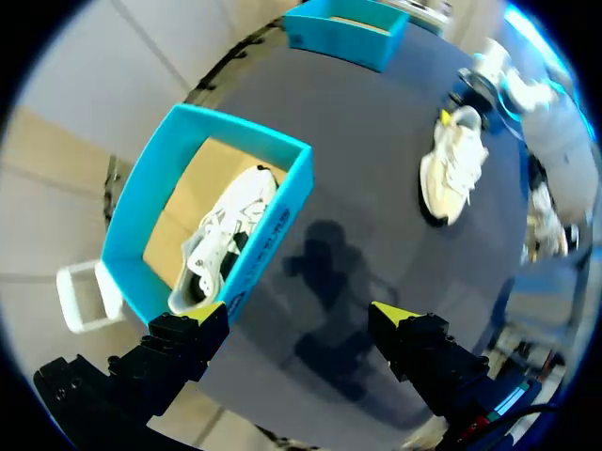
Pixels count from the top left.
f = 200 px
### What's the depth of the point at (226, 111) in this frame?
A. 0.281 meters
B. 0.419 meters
B

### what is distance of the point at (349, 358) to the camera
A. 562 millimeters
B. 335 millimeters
B

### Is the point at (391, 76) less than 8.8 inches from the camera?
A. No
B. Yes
A

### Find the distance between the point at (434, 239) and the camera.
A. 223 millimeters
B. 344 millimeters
B

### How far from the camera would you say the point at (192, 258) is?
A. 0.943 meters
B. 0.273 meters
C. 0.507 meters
B

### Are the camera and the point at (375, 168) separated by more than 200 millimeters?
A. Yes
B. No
A

